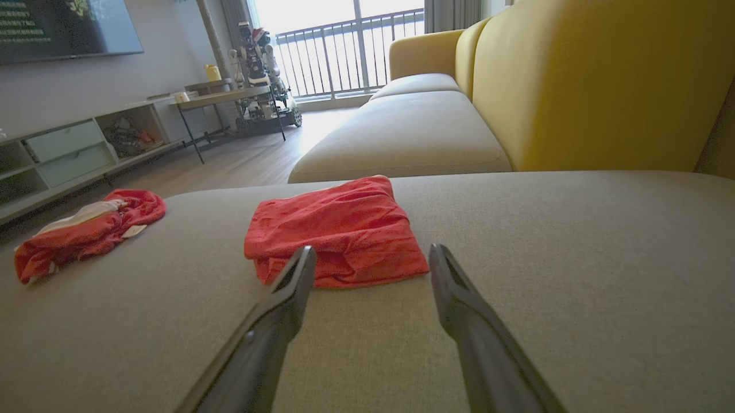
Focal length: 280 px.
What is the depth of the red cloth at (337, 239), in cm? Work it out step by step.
Real span ≈ 15.3 cm
Endpoints: (253, 259), (408, 223)
Apparent span = √((408 - 253)² + (259 - 223)²) = 159 px
Depth = focal length × real span / apparent span = 280 × 15.3 / 159 = 26.9 cm
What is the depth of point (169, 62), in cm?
272.9
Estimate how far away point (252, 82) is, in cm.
274.9
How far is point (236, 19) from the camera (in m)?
3.383
